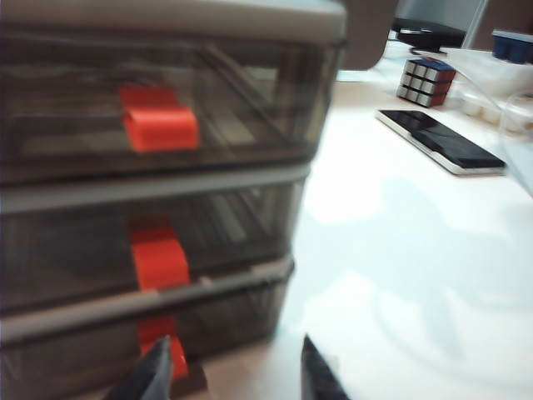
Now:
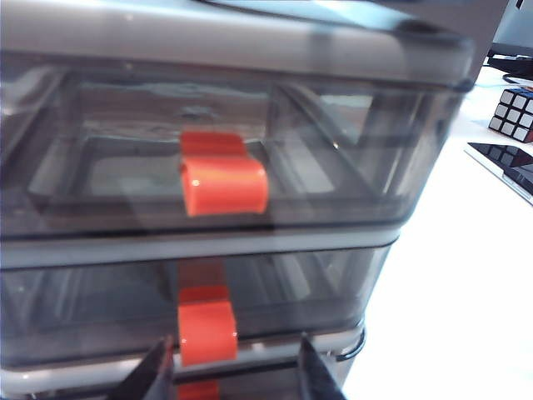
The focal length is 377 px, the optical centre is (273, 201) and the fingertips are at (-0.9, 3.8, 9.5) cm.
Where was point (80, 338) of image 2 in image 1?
[40, 287]
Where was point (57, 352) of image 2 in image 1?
[19, 300]
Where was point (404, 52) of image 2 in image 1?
[295, 17]
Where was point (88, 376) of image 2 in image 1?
[50, 319]
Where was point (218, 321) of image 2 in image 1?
[169, 253]
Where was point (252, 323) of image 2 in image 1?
[198, 260]
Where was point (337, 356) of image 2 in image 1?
[273, 281]
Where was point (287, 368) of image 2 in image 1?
[231, 296]
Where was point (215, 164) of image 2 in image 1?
[153, 109]
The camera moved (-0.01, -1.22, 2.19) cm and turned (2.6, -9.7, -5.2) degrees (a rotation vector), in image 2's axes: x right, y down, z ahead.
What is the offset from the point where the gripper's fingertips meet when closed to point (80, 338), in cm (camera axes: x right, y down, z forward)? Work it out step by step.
Same point in image 1: (40, 287)
Lens distortion: small
Corrected for the turn = (40, 287) rotated by (-2.6, 9.7, 5.2) degrees = (112, 280)
Parallax in y = 280 - 338 = -58 px
Pixels from centre = 280 - 201 = 79 px
Depth = (focal length × move down - pixels from centre × move ahead) / parallax = (377 × (-1.22) - 79 × 2.19) / (-58) = (-459.94 - 173.01) / (-58) = -632.95 / (-58) = 10.9 cm
Right of the camera = (x - centre x) × depth / focal length = (80 - 273) × 10.9 / 377 = -5.6 cm
Down from the camera = (y - centre y) × depth / focal length = (338 - 201) × 10.9 / 377 = 4.0 cm
From the fingertips = (right, down, depth) - fingertips = (-5.6, 4.0, 10.9) - (-0.9, 3.8, 9.5) = (-4.7, 0.2, 1.4) cm
Between the fingers? maybe
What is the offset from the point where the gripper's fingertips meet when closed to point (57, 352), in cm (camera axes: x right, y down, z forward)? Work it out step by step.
Same point in image 1: (19, 300)
Lens distortion: small
Corrected for the turn = (19, 300) rotated by (-2.6, 9.7, 5.2) degrees = (93, 290)
Parallax in y = 290 - 352 = -62 px
Pixels from centre = 290 - 201 = 89 px
Depth = (focal length × move down - pixels from centre × move ahead) / parallax = (377 × (-1.22) - 89 × 2.19) / (-62) = (-459.94 - 194.91) / (-62) = -654.85 / (-62) = 10.6 cm
Right of the camera = (x - centre x) × depth / focal length = (57 - 273) × 10.6 / 377 = -6.1 cm
Down from the camera = (y - centre y) × depth / focal length = (352 - 201) × 10.6 / 377 = 4.2 cm
From the fingertips = (right, down, depth) - fingertips = (-6.1, 4.2, 10.6) - (-0.9, 3.8, 9.5) = (-5.2, 0.4, 1.1) cm
Between the fingers? no
